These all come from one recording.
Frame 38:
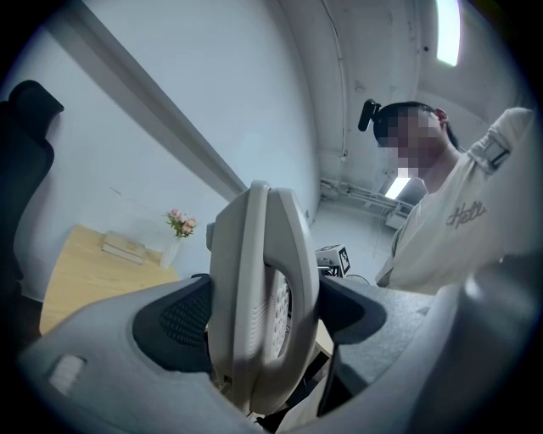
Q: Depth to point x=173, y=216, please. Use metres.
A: 0.582 m
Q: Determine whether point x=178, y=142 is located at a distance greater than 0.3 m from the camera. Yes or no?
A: yes
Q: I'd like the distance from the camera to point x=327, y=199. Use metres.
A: 3.314 m
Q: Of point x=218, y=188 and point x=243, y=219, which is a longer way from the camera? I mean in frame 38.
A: point x=218, y=188
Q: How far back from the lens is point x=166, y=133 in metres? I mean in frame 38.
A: 0.528 m
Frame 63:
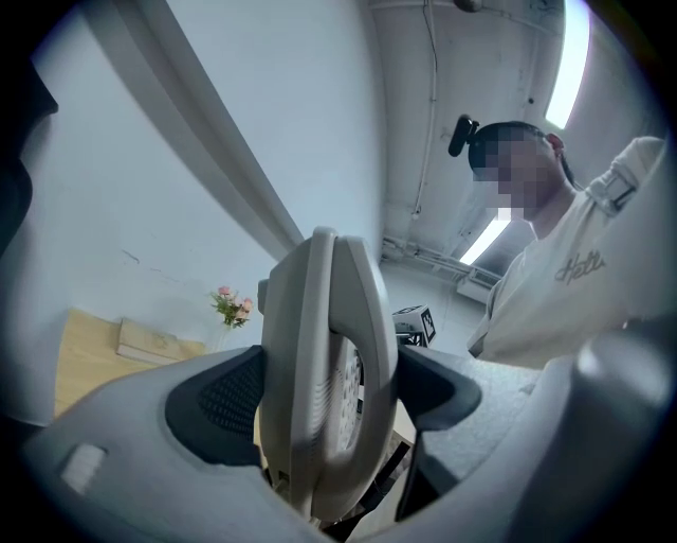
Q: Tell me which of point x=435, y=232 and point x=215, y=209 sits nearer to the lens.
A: point x=215, y=209
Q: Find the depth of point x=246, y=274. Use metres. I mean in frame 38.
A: 0.084 m
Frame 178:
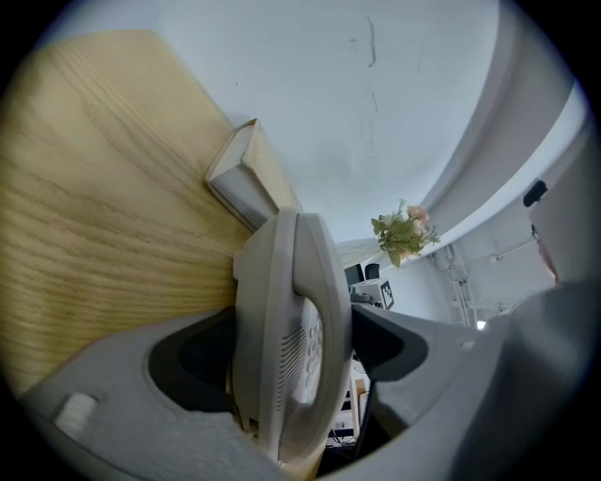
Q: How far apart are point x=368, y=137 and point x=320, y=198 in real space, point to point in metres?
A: 0.206 m
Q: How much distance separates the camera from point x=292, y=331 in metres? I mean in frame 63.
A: 0.074 m
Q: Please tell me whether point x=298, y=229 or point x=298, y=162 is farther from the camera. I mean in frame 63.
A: point x=298, y=229
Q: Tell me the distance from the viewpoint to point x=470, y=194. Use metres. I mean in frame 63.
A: 1.602 m
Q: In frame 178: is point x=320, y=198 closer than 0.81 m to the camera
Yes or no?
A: yes
